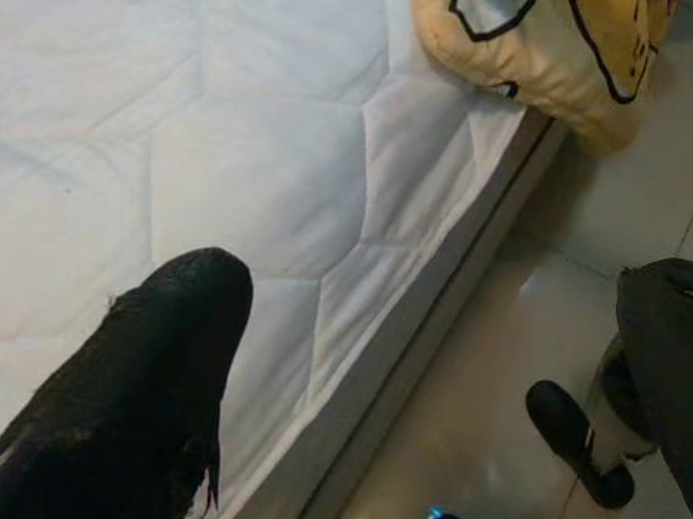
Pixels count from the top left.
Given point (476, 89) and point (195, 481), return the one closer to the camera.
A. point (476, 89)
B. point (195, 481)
B
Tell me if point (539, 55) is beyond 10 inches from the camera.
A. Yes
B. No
A
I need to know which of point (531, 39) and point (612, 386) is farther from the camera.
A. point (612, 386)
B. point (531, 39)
A
